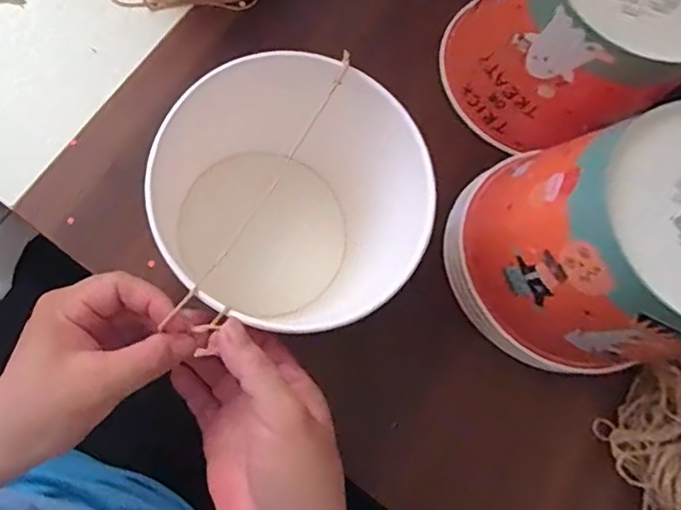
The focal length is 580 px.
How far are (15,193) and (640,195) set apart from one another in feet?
1.35

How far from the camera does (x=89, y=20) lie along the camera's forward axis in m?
0.46

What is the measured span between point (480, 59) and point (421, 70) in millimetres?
64

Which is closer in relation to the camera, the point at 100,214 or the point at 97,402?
the point at 97,402

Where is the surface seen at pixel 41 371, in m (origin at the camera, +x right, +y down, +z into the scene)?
(-0.151, 0.059, 0.275)

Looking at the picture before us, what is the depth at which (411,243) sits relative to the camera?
1.151 ft

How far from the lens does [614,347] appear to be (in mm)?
414

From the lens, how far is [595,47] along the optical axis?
412 millimetres

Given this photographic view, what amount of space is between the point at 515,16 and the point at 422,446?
1.054 ft

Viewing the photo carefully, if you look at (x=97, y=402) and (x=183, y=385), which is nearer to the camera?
(x=97, y=402)

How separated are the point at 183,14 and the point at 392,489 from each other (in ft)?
1.37

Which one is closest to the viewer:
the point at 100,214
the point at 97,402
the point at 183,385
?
the point at 97,402

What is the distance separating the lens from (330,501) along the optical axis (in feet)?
0.97

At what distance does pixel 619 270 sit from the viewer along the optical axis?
1.165ft

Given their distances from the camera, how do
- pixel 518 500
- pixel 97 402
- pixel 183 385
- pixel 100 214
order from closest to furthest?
pixel 97 402
pixel 183 385
pixel 100 214
pixel 518 500

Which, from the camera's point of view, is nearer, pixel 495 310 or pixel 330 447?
pixel 330 447

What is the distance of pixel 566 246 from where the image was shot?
380 mm

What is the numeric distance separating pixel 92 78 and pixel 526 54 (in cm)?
33.2

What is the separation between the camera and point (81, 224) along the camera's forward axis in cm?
42.4

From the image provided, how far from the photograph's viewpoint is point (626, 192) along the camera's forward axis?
1.177 feet

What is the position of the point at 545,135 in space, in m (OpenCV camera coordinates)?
(0.148, -0.095, 0.492)

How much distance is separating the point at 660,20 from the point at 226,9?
31.1 cm

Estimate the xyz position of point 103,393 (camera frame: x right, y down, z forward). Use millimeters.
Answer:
(-119, 70, 282)
